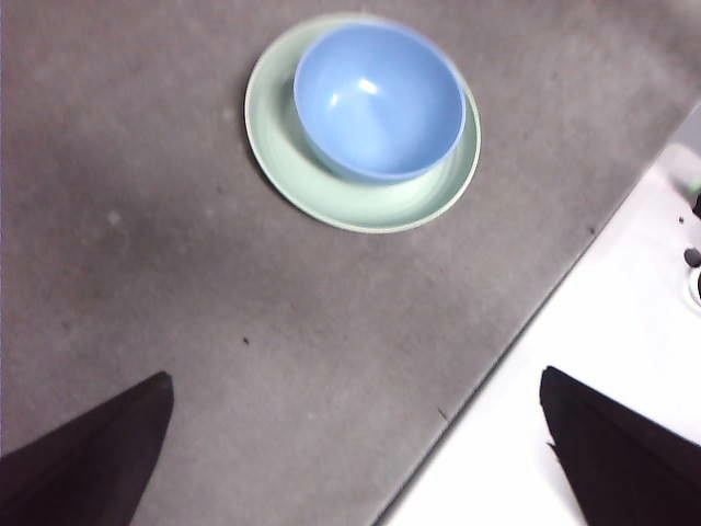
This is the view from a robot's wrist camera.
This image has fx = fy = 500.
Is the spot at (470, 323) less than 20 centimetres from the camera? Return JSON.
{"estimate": false}
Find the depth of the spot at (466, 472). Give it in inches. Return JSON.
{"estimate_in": 14.6}
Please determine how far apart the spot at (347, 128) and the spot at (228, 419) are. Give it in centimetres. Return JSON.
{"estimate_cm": 25.5}
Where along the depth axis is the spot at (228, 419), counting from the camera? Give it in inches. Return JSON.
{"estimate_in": 13.9}
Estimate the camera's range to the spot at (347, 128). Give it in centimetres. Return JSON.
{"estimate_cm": 43.3}
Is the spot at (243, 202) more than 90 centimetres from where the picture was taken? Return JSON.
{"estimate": false}
